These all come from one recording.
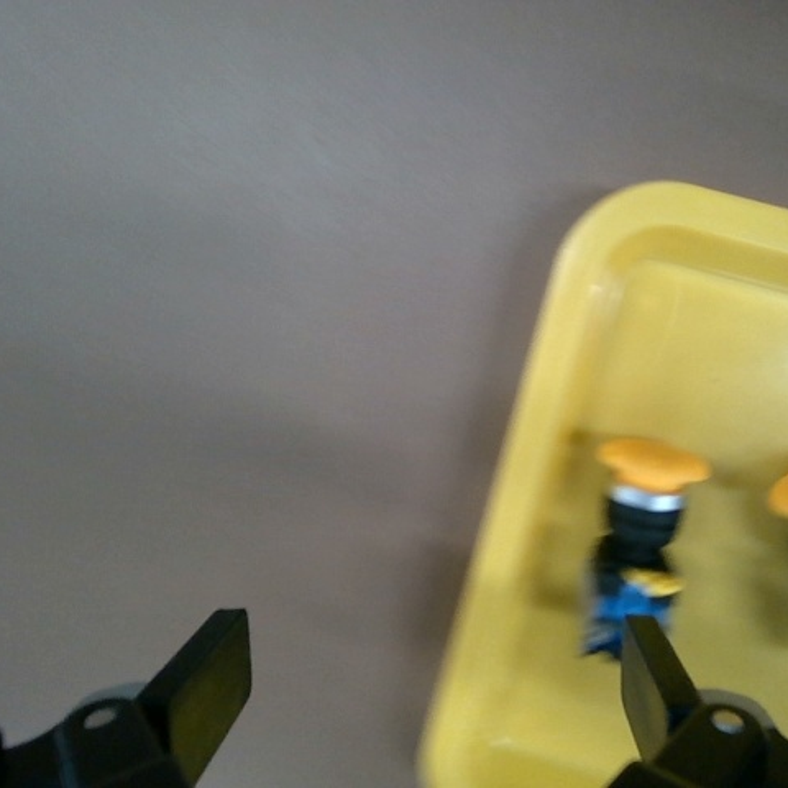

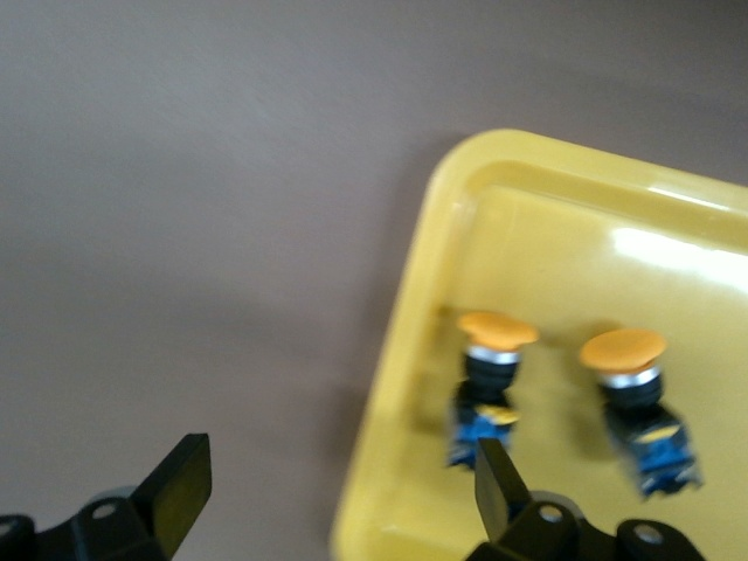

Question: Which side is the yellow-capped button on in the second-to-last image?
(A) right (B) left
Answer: A

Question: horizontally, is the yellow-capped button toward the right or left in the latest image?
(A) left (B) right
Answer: B

